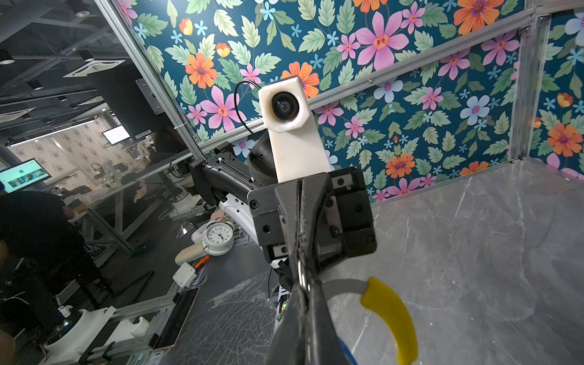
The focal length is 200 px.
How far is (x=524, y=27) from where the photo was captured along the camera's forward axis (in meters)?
0.544

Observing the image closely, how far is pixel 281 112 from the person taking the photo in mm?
159

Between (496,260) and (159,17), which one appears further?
(159,17)

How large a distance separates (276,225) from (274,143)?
67 millimetres

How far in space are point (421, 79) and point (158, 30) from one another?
29.99 inches

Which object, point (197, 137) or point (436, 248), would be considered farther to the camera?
point (197, 137)

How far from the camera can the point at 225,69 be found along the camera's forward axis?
0.605 metres

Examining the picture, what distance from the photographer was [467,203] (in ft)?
1.979

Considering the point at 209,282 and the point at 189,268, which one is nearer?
the point at 209,282

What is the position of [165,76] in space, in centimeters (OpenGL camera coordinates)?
(-42.1, 27.8, -61.0)

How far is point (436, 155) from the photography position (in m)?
0.735

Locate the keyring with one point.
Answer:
(390,313)

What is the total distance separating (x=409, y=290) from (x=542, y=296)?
0.742ft

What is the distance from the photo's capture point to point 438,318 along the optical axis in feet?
1.351

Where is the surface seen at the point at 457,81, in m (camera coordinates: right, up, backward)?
(0.460, 0.270, -0.625)

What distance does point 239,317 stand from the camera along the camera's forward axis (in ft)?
1.853

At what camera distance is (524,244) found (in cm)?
46.1

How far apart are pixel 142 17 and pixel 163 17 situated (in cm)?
5.5
